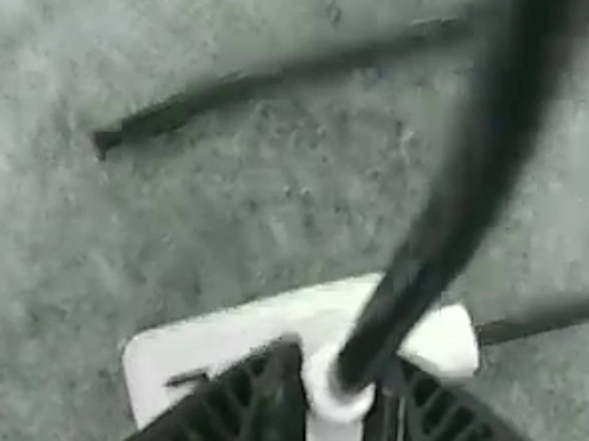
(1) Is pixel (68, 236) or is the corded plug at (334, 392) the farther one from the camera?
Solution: Pixel (68, 236)
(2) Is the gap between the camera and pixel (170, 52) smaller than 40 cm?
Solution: Yes
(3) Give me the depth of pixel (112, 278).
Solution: Approx. 15.7 cm
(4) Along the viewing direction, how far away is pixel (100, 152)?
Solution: Approx. 15.9 cm
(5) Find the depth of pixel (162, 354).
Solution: Approx. 15.1 cm
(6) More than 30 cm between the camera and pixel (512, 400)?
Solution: No
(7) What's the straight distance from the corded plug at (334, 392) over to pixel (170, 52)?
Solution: Approx. 7.1 cm
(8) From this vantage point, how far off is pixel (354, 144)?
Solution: Approx. 15.9 cm
